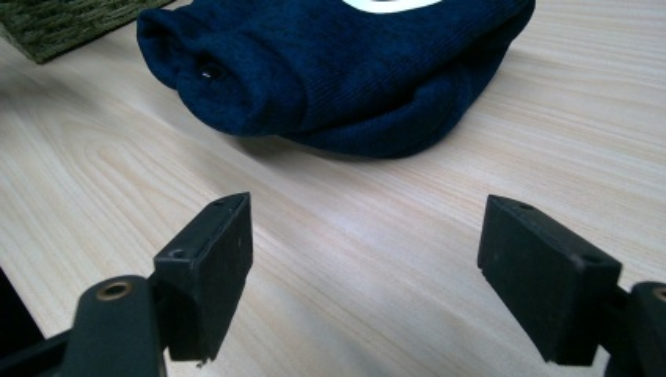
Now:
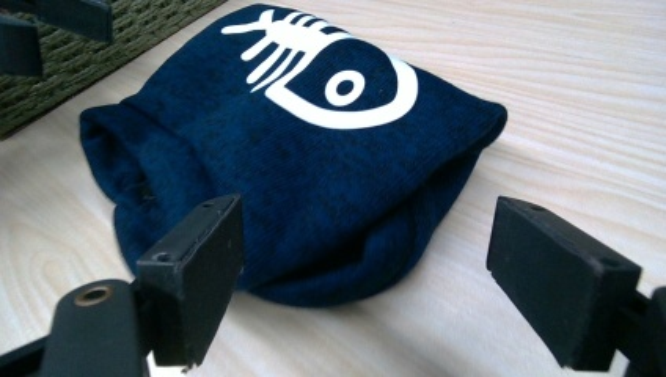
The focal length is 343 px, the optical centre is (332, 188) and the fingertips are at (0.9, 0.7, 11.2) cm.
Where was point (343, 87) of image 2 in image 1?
out of view
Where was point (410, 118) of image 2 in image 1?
[452, 0]
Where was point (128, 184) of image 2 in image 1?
[183, 70]
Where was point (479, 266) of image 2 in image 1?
[510, 133]
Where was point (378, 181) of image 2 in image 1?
[428, 39]
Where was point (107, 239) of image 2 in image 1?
[158, 129]
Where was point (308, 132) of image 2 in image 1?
[359, 16]
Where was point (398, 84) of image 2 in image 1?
out of view
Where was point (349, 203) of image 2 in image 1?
[403, 55]
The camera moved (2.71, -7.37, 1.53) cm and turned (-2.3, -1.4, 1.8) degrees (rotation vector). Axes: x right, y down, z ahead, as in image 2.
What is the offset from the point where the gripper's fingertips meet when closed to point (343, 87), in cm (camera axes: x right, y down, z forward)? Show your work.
Match in image 1: out of view, so can't triangulate
Depth: about 16.9 cm
Right of the camera = (x - centre x) * depth / focal length = (343 - 332) * 16.9 / 343 = 0.5 cm
Down from the camera = (y - centre y) * depth / focal length = (87 - 188) * 16.9 / 343 = -5.0 cm
From the fingertips = (right, down, depth) - fingertips = (0.5, -5.0, 16.9) - (0.9, 0.7, 11.2) = (-0.4, -5.7, 5.7) cm
Between the fingers? no
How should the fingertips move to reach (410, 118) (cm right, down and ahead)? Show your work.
Match in image 1: (452, 0)
Lens distortion: small
Without the rotation = (452, 0) rotated by (2.3, 1.4, -1.8) degrees = (458, -24)
Parallax in y = -24 - 118 = -142 px
Pixels from centre = -24 - 188 = -212 px
Depth = (focal length * move down - pixels from centre * move ahead) / parallax = (343 * (-7.37) - (-212) * 1.53) / (-142) = (-2527.91 - (-324.36)) / (-142) = -2203.55 / (-142) = 15.5 cm
Right of the camera = (x - centre x) * depth / focal length = (410 - 332) * 15.5 / 343 = 3.5 cm
Down from the camera = (y - centre y) * depth / focal length = (118 - 188) * 15.5 / 343 = -3.2 cm
From the fingertips = (right, down, depth) - fingertips = (3.5, -3.2, 15.5) - (0.9, 0.7, 11.2) = (2.6, -3.9, 4.3) cm
Between the fingers? no
